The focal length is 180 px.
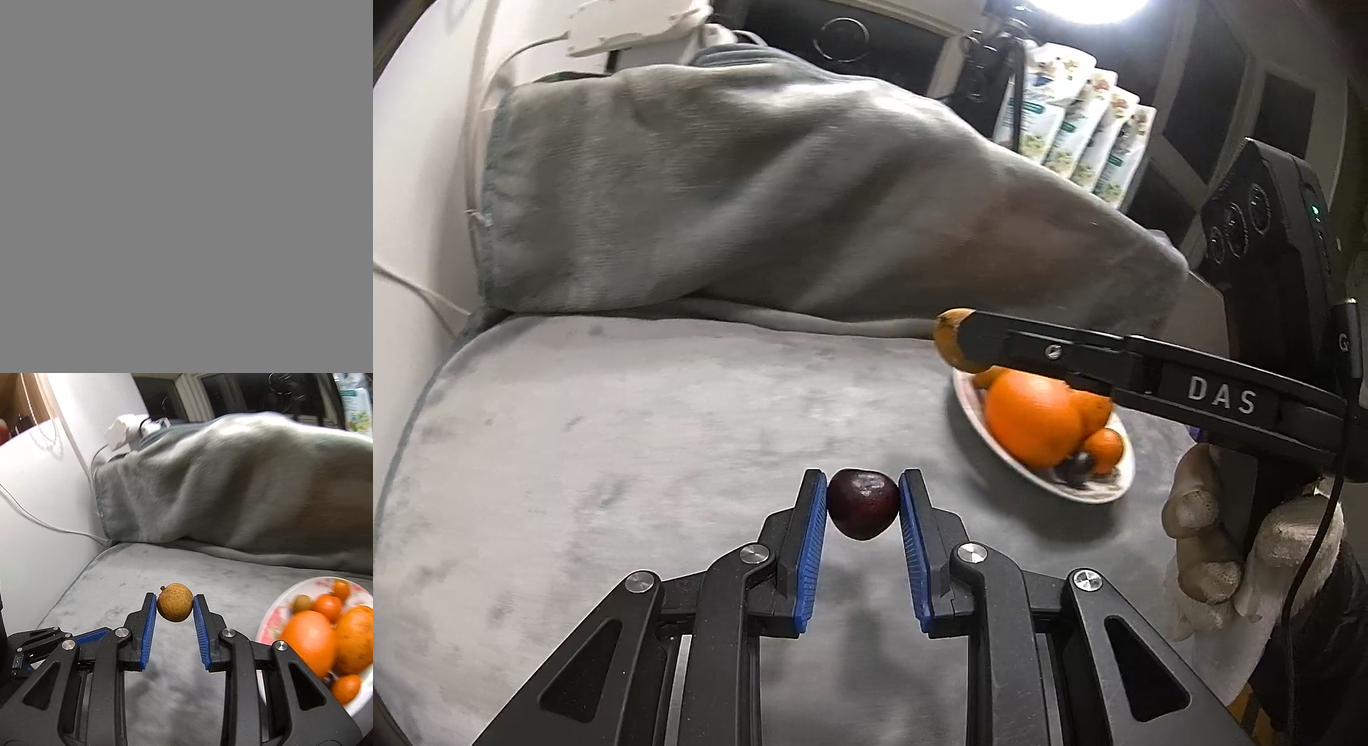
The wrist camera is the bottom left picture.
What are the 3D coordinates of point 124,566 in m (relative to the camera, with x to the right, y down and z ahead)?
(-0.132, 0.015, 0.359)

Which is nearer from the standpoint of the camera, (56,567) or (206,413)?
(56,567)

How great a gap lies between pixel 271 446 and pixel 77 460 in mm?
417

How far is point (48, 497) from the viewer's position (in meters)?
0.288

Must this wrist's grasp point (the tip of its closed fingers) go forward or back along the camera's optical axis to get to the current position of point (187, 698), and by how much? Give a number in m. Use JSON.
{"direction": "forward", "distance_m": 0.021}

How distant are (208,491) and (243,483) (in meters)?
0.051

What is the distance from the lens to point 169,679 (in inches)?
6.88

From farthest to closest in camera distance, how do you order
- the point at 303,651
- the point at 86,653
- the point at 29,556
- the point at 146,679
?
the point at 29,556, the point at 146,679, the point at 303,651, the point at 86,653

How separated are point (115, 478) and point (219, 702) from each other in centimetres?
41.0

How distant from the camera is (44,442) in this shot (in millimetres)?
233

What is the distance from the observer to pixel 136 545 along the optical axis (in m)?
0.402

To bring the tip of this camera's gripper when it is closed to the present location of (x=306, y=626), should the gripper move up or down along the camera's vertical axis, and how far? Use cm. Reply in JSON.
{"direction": "down", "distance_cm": 2.6}

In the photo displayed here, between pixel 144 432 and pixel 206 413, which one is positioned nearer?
pixel 144 432

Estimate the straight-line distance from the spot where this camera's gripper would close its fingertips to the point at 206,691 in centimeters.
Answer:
12.0

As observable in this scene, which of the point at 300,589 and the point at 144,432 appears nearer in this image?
the point at 300,589

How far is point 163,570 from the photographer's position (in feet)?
1.039

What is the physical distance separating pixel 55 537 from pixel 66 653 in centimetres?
37.8

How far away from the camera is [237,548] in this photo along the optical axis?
296 millimetres

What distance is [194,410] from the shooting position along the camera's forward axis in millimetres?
687

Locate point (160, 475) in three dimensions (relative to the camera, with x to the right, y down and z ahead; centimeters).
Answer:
(-3.7, -12.4, 23.8)

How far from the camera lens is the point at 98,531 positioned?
424mm

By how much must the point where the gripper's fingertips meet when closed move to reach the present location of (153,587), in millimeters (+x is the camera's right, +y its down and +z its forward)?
(-47, 15, 163)

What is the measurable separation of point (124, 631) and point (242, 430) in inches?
9.10

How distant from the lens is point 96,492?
343 mm

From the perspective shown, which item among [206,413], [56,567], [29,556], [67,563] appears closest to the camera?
[29,556]

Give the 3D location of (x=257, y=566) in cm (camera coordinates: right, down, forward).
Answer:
(11.1, 1.1, 26.2)

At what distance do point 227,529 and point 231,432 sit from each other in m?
0.155
